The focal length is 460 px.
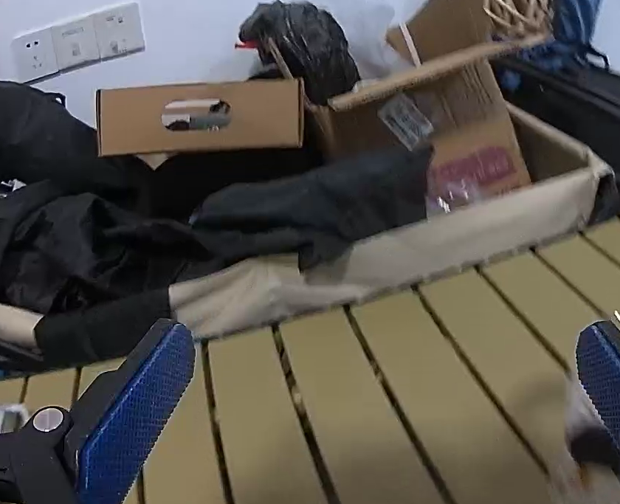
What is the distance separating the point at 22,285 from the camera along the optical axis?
428 mm

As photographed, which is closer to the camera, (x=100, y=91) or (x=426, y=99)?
(x=100, y=91)

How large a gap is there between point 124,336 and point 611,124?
54.9 cm

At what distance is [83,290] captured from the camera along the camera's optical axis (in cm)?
40.4

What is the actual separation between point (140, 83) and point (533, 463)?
2.583ft

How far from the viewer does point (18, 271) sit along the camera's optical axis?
0.427 meters

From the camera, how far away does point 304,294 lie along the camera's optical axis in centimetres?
37.9

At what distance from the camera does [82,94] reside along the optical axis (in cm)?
71.3

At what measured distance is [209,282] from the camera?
1.257 feet

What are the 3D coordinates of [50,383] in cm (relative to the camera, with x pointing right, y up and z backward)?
(-22.2, -11.6, -32.9)

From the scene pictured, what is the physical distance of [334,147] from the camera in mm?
512

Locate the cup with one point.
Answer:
[591,483]

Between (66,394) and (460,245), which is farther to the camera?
(460,245)

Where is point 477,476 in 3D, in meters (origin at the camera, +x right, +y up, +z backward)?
(0.090, -0.133, -0.228)

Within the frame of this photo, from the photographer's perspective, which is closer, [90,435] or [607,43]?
[90,435]

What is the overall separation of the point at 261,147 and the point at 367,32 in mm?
362

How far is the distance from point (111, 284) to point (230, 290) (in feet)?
0.401

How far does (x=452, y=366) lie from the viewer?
29.6 cm
